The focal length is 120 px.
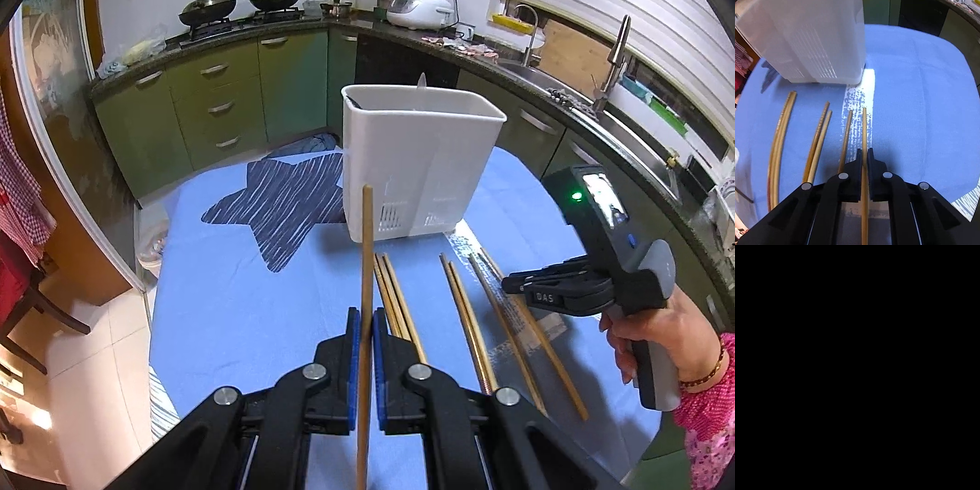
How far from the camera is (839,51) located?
0.10 metres

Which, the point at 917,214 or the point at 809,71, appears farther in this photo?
the point at 809,71

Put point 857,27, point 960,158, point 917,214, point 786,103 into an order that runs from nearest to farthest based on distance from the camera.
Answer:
1. point 917,214
2. point 857,27
3. point 960,158
4. point 786,103

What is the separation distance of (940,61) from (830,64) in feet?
0.64

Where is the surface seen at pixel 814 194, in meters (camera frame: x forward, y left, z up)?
(0.064, 0.029, -0.048)

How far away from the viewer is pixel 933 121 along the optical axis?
0.435ft

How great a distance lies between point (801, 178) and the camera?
133 mm

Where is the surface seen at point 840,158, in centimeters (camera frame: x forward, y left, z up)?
(13.5, 2.0, -4.2)

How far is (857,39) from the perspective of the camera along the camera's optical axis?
0.09 meters

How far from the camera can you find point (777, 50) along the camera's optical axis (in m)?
0.10

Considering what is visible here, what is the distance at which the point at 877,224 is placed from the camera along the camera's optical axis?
105 mm

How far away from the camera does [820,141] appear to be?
14.0cm

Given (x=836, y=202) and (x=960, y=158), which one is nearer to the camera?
(x=836, y=202)

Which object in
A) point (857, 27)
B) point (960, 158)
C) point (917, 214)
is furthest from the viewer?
point (960, 158)

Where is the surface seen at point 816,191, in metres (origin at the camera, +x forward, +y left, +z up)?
(0.067, 0.028, -0.047)

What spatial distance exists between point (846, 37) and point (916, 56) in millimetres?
148

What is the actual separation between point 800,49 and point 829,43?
36mm

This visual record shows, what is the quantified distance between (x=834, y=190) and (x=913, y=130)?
113mm

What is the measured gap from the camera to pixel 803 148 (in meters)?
0.14

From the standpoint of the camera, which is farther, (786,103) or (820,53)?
(786,103)

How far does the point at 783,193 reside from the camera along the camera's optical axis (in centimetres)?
12.9

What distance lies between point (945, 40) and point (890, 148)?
302 millimetres

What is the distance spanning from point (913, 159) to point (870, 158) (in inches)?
2.38
